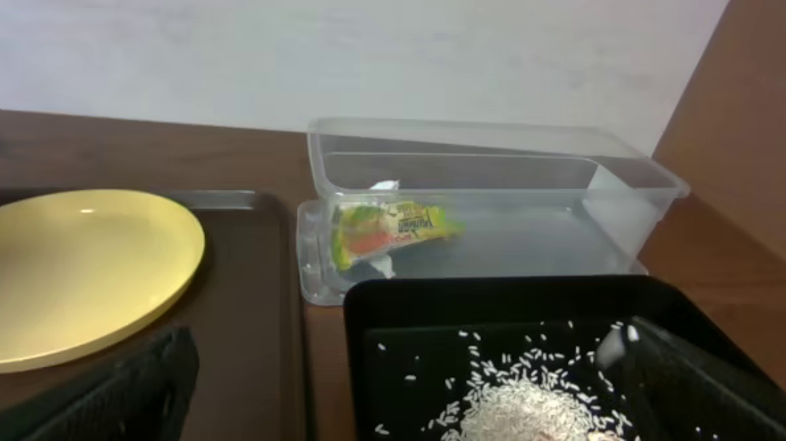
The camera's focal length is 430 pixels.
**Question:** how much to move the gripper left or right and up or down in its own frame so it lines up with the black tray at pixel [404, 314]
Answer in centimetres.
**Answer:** 0.3 cm right; 13.4 cm down

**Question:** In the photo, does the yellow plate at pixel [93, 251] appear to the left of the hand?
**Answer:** yep

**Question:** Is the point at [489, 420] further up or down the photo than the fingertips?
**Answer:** down

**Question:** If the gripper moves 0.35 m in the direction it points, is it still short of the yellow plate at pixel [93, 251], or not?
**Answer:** nope

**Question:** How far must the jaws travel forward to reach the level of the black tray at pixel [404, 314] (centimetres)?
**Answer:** around 17.9 cm

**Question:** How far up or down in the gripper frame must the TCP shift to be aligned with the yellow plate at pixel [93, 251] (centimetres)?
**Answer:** 10.4 cm down

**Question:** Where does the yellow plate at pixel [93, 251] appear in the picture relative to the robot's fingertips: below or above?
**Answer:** above

